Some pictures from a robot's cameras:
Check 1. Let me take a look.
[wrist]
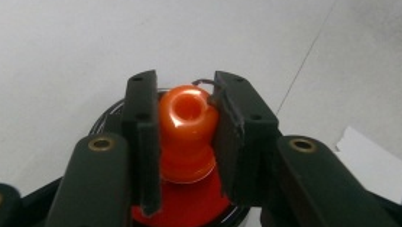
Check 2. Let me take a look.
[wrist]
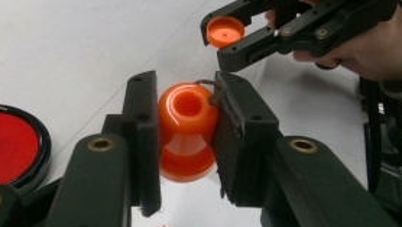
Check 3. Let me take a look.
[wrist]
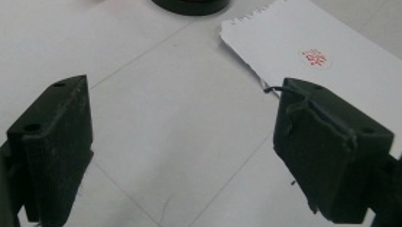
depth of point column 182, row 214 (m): 0.14
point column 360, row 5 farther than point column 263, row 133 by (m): 0.10
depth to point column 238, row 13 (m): 0.24
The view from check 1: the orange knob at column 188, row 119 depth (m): 0.10
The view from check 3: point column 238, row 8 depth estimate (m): 0.25
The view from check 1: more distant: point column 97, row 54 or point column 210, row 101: point column 97, row 54
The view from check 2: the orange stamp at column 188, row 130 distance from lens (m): 0.09
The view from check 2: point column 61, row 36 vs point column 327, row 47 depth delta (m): 0.05
